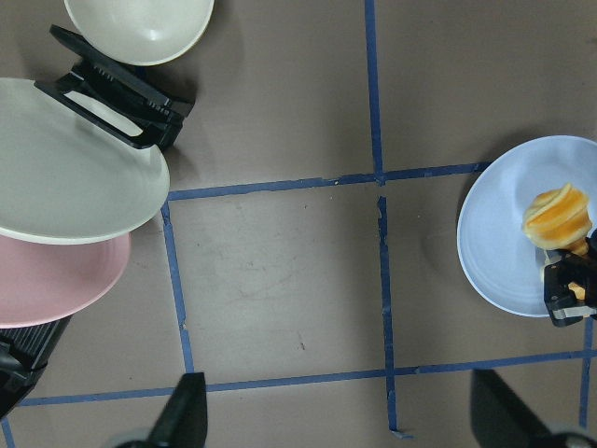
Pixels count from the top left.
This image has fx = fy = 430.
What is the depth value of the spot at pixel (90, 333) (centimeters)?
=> Approx. 51.3 centimeters
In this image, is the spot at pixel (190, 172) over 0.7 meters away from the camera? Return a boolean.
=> False
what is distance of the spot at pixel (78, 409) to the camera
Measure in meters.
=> Approx. 0.535 meters
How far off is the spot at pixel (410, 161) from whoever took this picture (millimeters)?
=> Approx. 474 millimeters
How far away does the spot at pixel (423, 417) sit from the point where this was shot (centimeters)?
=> Approx. 54.4 centimeters
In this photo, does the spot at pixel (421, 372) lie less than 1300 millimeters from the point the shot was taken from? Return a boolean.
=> True
